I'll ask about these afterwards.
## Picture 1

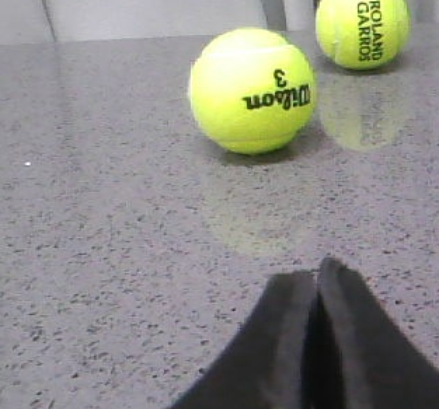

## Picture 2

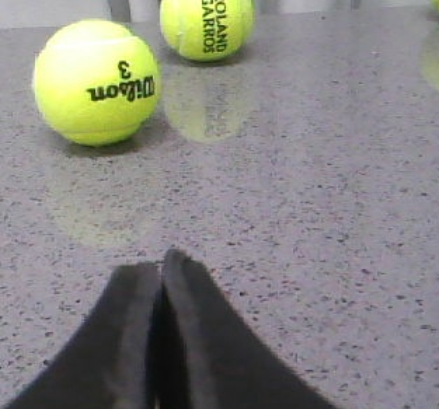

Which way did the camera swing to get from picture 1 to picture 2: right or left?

Right

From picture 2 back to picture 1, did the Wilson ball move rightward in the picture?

Yes

